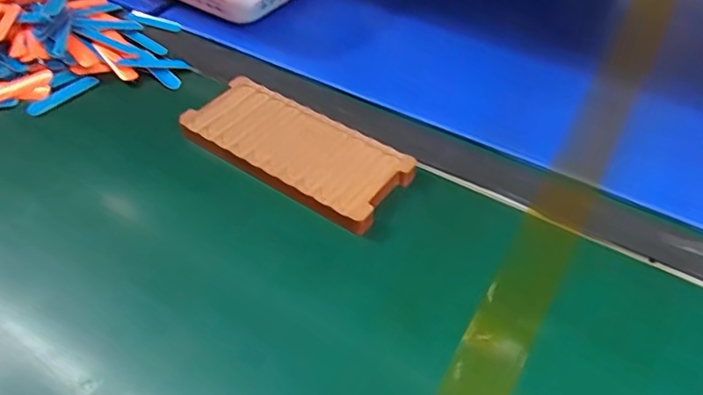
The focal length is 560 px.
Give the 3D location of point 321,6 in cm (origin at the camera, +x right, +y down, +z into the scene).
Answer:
(-3.1, -19.6, 57.1)

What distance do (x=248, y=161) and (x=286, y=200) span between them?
0.155 feet

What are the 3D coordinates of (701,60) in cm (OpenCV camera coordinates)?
(32.7, -12.8, 52.1)

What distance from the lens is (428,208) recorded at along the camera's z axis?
0.403 meters

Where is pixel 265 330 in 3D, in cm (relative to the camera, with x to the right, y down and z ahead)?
(-9.4, 14.5, 60.9)

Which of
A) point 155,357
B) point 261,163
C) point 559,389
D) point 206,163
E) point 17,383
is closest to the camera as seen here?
point 559,389

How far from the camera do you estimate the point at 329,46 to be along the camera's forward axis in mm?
564

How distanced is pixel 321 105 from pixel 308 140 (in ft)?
0.214

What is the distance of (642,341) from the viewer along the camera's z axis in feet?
1.062

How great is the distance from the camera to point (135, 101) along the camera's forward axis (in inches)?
18.64

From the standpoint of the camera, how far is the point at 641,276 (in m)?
0.356

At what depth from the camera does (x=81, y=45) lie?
493mm

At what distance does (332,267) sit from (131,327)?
0.746 ft

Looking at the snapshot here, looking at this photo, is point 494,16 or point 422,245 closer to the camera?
point 422,245

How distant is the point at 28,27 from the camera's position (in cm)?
48.9

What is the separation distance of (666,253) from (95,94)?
1.481 ft

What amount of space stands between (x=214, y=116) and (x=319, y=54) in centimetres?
16.3

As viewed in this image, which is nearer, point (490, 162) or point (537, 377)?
point (537, 377)

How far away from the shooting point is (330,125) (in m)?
0.428

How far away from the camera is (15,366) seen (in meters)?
0.491

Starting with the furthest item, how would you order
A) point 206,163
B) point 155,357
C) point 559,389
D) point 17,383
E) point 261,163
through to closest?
point 155,357 > point 17,383 > point 206,163 > point 261,163 > point 559,389

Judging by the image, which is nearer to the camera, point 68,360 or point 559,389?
point 559,389

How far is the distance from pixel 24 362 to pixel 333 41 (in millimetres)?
414
